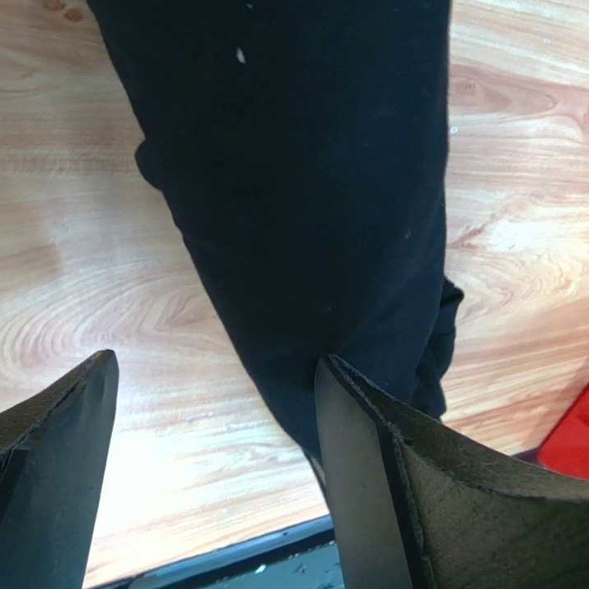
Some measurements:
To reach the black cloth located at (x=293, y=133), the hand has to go right.
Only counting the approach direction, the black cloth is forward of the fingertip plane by 3.2 cm.
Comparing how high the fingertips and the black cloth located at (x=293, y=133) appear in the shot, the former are lower.
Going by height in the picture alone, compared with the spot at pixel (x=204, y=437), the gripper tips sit higher.
